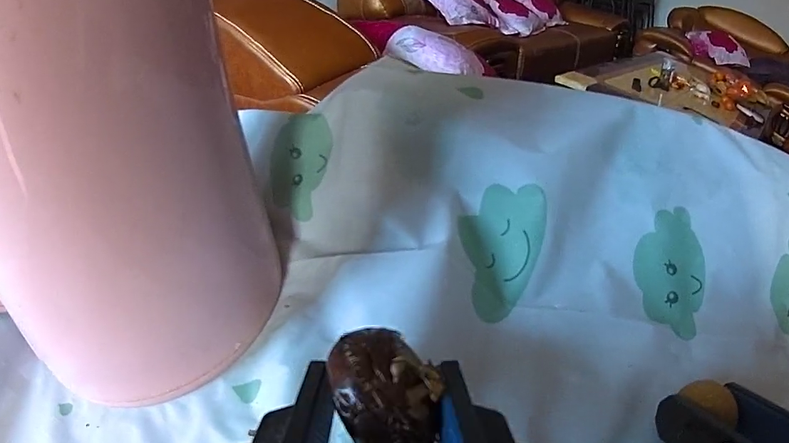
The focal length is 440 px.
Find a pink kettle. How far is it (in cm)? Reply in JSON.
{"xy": [52, 168], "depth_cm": 9.9}
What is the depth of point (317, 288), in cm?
19.4
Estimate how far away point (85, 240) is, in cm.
11.7
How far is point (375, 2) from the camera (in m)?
1.994
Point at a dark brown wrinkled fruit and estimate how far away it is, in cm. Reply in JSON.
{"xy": [385, 393], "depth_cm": 9.7}
